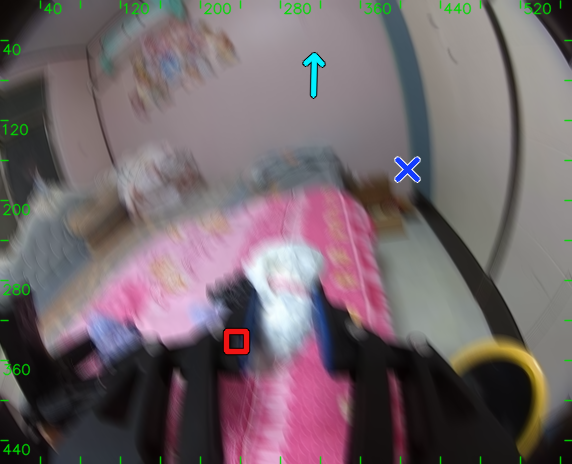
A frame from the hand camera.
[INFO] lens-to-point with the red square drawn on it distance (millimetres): 74
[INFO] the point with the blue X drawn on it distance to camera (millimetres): 1560
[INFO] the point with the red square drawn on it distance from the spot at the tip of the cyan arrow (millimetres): 1781
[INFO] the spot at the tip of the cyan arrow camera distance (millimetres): 1220
